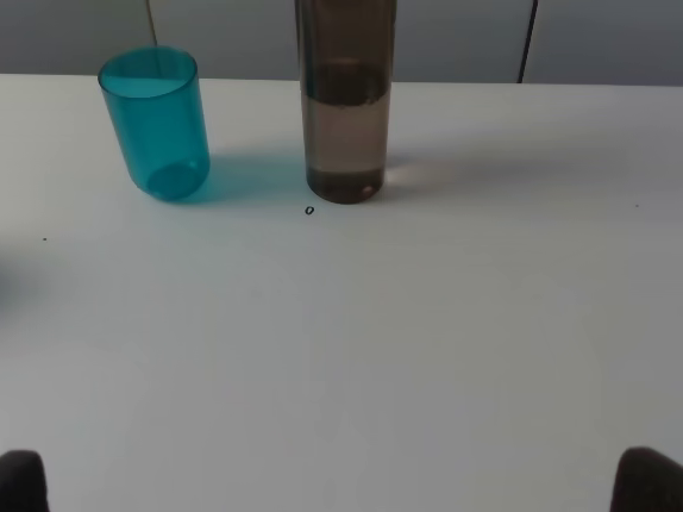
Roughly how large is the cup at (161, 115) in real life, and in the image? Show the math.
True size ≈ 10.9 cm
Endpoints: (139, 49), (188, 194)
Apparent size = √((188 − 139)² + (194 − 49)²) = 153 px
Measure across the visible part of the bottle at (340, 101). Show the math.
True size ≈ 5.9 cm
Endpoints: (302, 101), (389, 101)
Apparent size = 389 − 302 = 87 px
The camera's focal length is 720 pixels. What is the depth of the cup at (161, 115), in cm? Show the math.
Depth = focal length × true size ÷ apparent size = 720 × 10.9 ÷ 153 = 51.3 cm
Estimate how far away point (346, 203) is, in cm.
54.8
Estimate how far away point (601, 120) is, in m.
0.604
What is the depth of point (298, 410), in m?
0.418
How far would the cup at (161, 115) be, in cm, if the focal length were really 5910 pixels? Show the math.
Depth = focal length × true size ÷ apparent size = 5910 × 10.9 ÷ 153 = 421.0 cm
